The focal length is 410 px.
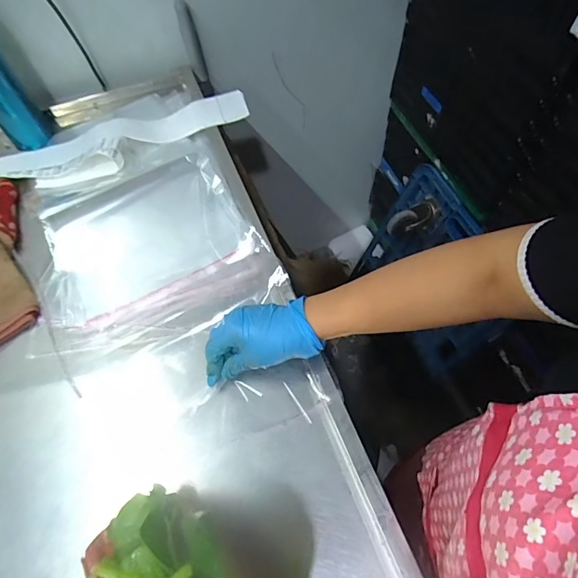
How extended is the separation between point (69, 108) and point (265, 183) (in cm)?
49.1

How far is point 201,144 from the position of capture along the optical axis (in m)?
0.66

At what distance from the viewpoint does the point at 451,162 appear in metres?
0.89

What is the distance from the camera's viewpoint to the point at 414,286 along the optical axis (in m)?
0.38

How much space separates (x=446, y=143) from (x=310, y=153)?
0.34 m

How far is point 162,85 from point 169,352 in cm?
51.2

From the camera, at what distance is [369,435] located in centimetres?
118.1

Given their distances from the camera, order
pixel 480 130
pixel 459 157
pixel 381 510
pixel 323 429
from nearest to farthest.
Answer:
pixel 381 510 < pixel 323 429 < pixel 480 130 < pixel 459 157

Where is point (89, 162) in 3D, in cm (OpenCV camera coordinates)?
(-30.3, -19.3, 61.8)

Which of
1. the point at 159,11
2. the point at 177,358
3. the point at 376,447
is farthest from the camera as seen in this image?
the point at 376,447

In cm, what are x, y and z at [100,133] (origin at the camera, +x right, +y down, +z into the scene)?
(-30.4, -25.1, 65.4)

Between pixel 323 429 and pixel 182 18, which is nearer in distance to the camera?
pixel 323 429

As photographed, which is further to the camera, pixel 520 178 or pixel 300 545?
pixel 520 178

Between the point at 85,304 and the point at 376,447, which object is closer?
the point at 85,304

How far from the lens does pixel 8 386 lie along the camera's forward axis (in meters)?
0.49

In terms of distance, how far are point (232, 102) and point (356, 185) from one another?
2.114 ft

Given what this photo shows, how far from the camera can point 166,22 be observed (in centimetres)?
68.8

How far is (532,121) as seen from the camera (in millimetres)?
639

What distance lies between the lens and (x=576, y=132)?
59.7 centimetres

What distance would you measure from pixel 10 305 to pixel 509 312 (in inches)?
22.76

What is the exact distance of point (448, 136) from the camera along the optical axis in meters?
0.86

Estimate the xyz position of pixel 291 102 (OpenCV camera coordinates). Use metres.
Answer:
(0.007, -0.427, 0.931)

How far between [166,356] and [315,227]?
0.91 meters
